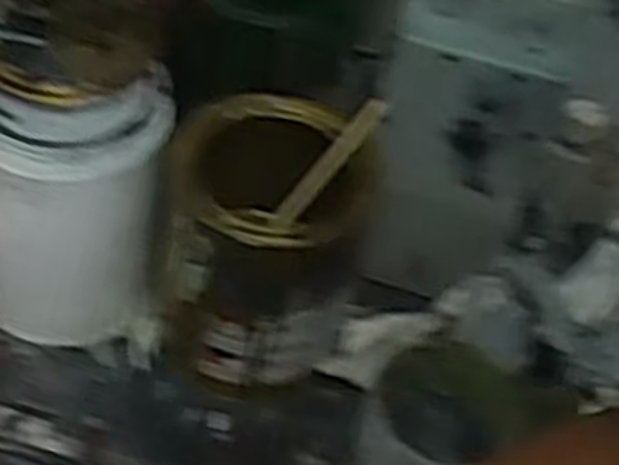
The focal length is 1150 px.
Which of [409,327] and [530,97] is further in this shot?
[409,327]

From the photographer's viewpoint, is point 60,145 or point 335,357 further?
point 335,357

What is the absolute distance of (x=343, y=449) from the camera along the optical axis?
64.6 centimetres

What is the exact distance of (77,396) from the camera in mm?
647

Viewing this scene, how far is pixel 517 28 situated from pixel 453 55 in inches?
1.65

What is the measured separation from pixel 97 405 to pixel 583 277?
302 mm

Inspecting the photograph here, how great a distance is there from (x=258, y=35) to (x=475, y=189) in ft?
0.541

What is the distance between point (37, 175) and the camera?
56.6 centimetres

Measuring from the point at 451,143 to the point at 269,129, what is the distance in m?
0.100

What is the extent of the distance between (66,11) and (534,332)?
322 mm

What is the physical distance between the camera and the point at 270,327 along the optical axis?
23.86 inches

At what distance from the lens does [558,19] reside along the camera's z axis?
62.5 centimetres

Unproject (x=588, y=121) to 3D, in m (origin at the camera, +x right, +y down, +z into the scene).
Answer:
(0.176, -0.071, 0.751)

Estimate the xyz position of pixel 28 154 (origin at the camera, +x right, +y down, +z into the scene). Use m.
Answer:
(-0.141, -0.039, 0.565)

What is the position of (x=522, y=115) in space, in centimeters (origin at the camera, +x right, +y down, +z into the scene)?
(11.1, -6.2, 61.9)

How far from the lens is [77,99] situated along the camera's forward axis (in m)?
0.577

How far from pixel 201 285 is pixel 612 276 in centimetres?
26.5

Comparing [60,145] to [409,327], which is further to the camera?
[409,327]

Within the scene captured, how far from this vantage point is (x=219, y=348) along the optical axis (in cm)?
62.7

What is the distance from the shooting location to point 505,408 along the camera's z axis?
2.185 ft

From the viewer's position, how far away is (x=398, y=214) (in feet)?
2.220
